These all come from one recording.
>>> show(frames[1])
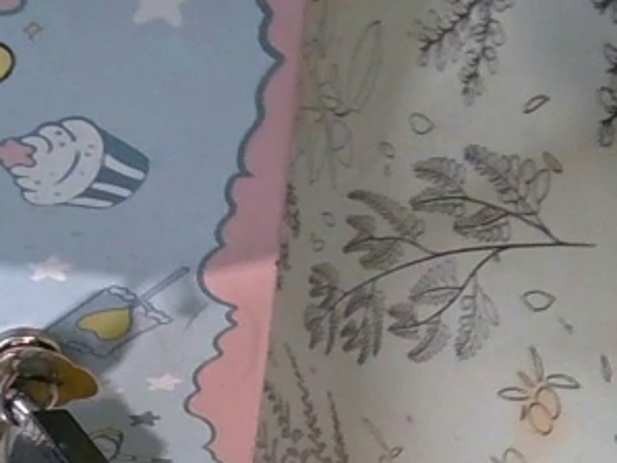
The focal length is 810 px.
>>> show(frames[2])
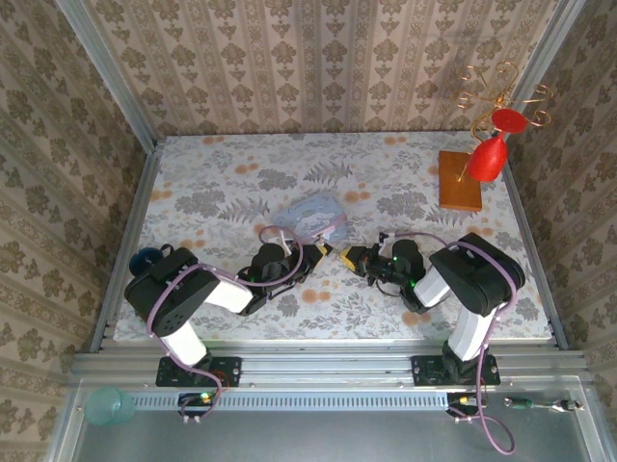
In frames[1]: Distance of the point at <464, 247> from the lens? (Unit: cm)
around 13.6 cm
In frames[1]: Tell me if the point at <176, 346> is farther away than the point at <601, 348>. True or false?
true
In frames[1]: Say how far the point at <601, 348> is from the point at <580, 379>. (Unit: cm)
around 0.7 cm
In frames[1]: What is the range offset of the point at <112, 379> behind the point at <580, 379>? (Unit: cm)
around 2.3 cm
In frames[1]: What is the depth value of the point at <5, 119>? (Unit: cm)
around 9.3 cm
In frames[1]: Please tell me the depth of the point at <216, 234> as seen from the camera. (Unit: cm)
around 11.7 cm
